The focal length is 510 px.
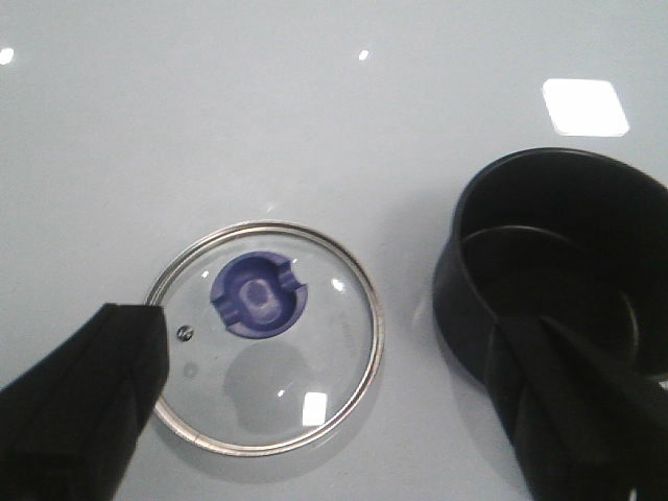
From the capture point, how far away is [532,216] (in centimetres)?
41.3

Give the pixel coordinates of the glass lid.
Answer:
(273, 391)

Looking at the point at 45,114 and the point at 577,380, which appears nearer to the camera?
the point at 577,380

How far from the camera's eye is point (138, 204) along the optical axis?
42.6 centimetres

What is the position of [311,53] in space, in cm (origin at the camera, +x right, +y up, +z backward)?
(-2.5, 18.8, -55.7)

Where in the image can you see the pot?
[564, 262]

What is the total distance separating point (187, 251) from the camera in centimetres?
39.3

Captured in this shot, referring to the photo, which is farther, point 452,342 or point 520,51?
point 520,51

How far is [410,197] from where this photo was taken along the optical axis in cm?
45.0

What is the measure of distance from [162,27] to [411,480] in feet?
1.657

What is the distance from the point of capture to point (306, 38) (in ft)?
1.873

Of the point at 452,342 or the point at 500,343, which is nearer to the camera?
the point at 500,343

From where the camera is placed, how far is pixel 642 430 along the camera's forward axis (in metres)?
0.072

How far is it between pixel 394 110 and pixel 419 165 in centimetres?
7.5

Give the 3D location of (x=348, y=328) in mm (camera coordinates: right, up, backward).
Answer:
(10, -74, -374)

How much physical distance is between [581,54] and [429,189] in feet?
0.938

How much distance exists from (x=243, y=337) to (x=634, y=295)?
29.0cm

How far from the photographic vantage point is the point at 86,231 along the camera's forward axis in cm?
40.8

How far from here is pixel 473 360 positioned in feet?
1.106
